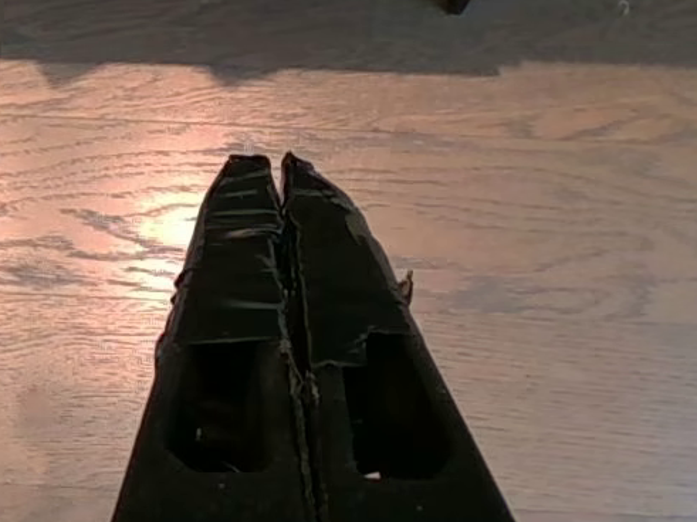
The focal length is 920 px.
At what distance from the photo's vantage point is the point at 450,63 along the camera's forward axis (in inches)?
26.94

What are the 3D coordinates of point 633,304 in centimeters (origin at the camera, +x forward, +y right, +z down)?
(67.2, 19.2, 2.9)

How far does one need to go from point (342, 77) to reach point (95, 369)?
0.274 metres

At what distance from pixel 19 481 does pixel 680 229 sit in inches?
19.31

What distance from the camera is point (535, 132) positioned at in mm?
684

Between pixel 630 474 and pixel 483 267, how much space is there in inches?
6.56

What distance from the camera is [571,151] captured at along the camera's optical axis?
2.248 ft

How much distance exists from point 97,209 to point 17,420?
156 millimetres

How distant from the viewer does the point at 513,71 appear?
0.689m

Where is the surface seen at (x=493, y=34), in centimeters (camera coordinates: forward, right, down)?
(69.3, 10.3, -16.7)

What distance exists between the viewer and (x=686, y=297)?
67.8 cm

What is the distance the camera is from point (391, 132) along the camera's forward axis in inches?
26.32

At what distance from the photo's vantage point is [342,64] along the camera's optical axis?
67.2 cm

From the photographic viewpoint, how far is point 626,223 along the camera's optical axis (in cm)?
68.2

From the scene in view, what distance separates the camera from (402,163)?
2.183 ft

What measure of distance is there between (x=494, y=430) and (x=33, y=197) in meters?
0.356

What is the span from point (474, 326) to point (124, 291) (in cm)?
24.3

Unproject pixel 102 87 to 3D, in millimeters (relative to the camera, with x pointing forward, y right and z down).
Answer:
(642, -179, -127)
